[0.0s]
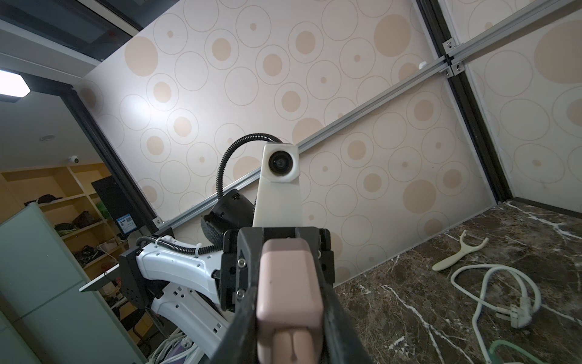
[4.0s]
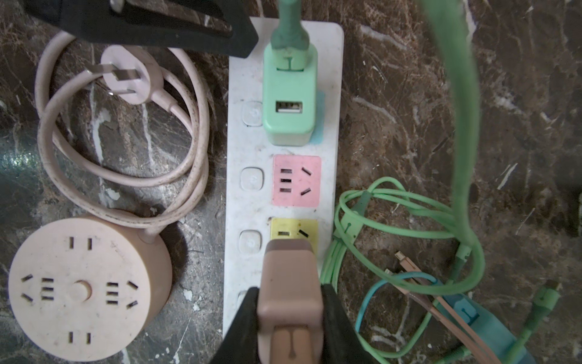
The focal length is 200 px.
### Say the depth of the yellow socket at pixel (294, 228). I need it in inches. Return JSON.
{"answer_in": 5.7}

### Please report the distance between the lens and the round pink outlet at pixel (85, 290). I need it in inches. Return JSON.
{"answer_in": 5.7}

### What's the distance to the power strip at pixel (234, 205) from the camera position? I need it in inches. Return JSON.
{"answer_in": 5.6}

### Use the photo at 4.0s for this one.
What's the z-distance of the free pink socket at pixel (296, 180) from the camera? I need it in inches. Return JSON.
{"answer_in": 5.6}

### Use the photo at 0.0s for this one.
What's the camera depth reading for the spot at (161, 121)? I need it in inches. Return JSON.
{"answer_in": 25.4}

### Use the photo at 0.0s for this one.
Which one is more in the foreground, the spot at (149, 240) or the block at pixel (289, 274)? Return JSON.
{"answer": "block at pixel (289, 274)"}

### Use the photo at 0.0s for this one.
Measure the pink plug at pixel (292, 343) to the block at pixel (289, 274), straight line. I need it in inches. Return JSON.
{"answer_in": 0.9}

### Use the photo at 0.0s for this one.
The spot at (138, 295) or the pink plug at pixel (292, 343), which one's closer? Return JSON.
{"answer": "pink plug at pixel (292, 343)"}

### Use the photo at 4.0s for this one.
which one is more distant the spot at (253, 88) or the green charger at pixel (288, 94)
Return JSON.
{"answer": "spot at (253, 88)"}

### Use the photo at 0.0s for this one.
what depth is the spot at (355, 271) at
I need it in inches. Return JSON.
{"answer_in": 27.9}

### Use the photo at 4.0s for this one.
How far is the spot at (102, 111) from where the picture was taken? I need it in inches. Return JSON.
{"answer_in": 6.6}

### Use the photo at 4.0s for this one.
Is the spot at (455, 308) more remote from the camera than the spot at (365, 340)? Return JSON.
{"answer": false}

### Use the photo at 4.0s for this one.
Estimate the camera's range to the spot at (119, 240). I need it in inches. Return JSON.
{"answer_in": 5.7}

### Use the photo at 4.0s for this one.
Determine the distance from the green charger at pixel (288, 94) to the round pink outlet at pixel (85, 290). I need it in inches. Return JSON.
{"answer_in": 7.4}

